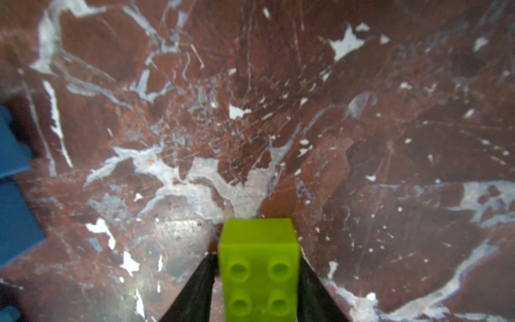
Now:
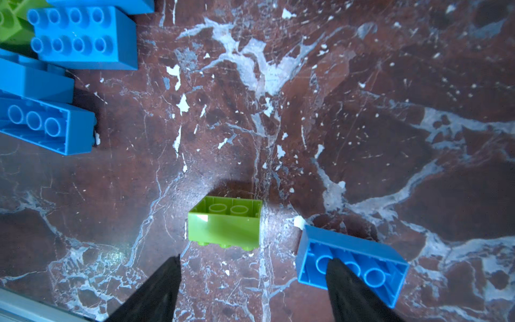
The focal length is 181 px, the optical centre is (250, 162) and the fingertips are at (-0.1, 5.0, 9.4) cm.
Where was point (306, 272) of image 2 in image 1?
out of view
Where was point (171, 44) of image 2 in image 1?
[79, 194]
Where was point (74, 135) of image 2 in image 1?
out of view
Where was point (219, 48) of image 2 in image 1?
[152, 183]
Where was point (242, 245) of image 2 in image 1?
out of view
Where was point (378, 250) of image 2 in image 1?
out of view
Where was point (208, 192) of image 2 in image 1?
out of view
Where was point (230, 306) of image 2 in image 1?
out of view
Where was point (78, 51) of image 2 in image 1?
out of view
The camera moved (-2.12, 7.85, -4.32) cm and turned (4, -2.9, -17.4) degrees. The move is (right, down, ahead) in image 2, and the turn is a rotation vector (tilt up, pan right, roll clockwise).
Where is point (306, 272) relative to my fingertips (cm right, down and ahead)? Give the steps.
Same point in image 1: out of view, so can't triangulate
Depth ~ 12.9 cm
Right of the camera ~ 3.9 cm
Down from the camera ~ 7.4 cm
Offset = (right, down, depth) - fingertips = (3.9, 7.4, 12.9) - (-0.1, 5.0, 9.4) = (4.0, 2.4, 3.5) cm
Would the fingertips close on that exact spot? no
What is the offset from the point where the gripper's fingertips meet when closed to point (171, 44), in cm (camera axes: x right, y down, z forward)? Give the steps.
Same point in image 1: (79, 194)
Lens distortion: small, but non-square pixels can throw off triangulation
Depth ~ 13.5 cm
Right of the camera ~ -5.9 cm
Down from the camera ~ -8.2 cm
Offset = (right, down, depth) - fingertips = (-5.9, -8.2, 13.5) - (-0.1, 5.0, 9.4) = (-5.8, -13.2, 4.1) cm
Would the fingertips close on that exact spot? no
